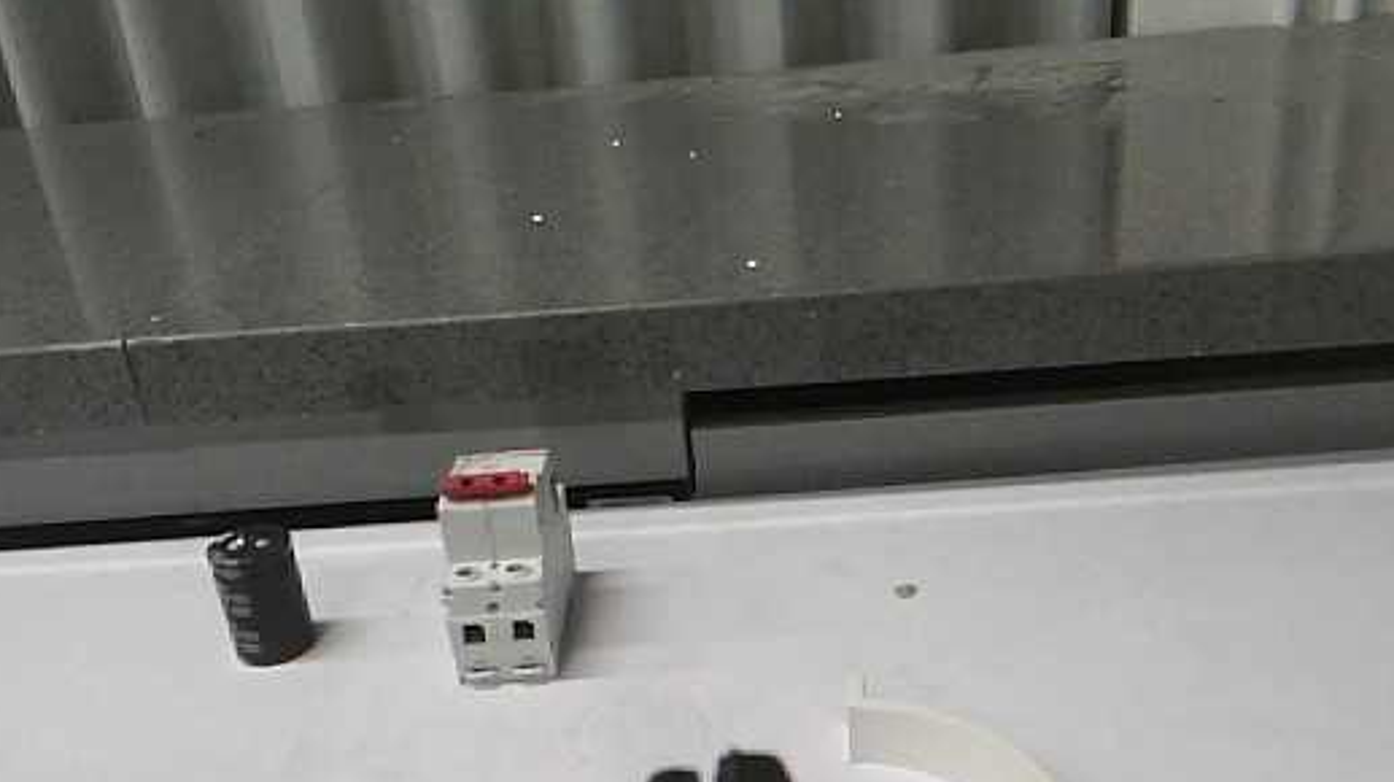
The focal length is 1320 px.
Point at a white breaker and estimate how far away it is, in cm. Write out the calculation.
Pixel: (505, 508)
Edges: (501, 454), (515, 680)
Size in pixels = √((515 − 501)² + (680 − 454)²) = 226 px
True size ≈ 8.1 cm
Depth = focal length × true size ÷ size in pixels = 1320 × 8.1 ÷ 226 = 47.3 cm
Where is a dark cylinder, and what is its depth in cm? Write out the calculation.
Pixel: (265, 608)
Edges: (244, 531), (279, 661)
Size in pixels = √((279 − 244)² + (661 − 531)²) = 135 px
True size ≈ 5.1 cm
Depth = focal length × true size ÷ size in pixels = 1320 × 5.1 ÷ 135 = 49.9 cm
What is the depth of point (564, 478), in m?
0.600
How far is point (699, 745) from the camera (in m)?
0.437
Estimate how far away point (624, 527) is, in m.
0.579
